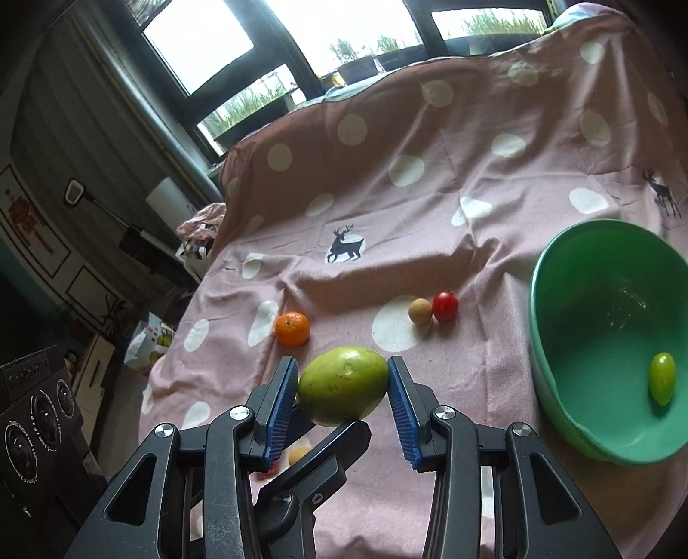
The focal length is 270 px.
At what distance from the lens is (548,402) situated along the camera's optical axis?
12.0 centimetres

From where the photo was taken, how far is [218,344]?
391mm

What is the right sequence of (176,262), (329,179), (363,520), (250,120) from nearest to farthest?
(363,520), (329,179), (250,120), (176,262)

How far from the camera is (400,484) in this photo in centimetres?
17.3

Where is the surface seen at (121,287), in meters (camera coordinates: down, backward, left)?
(-0.062, -1.633, 1.838)

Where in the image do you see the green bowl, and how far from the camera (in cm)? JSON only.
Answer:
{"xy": [555, 387], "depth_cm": 10.5}

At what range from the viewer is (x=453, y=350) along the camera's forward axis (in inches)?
9.14

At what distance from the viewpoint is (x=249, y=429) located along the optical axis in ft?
0.238

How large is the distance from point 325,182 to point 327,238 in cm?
17.8

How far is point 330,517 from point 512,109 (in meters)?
0.642

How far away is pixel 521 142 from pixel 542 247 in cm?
26.4

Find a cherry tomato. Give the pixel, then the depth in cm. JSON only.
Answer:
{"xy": [445, 306], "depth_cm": 24.4}

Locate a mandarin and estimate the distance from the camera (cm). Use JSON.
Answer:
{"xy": [293, 329], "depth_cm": 30.2}

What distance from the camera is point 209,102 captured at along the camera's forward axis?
0.911m

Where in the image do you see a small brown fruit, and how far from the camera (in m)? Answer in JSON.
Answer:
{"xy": [419, 311], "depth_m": 0.257}

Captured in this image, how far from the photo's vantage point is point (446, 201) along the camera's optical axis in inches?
14.27

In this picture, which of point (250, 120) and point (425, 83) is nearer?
point (425, 83)

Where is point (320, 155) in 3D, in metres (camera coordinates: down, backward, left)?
(-0.305, -0.518, 0.049)

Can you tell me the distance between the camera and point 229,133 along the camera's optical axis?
110.0cm

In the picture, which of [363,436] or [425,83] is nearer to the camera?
[363,436]

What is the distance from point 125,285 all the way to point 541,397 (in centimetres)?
243.7

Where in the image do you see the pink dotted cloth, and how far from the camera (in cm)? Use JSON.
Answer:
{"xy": [430, 207], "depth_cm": 36.9}

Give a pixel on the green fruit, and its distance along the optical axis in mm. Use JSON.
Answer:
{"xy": [343, 385], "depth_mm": 99}
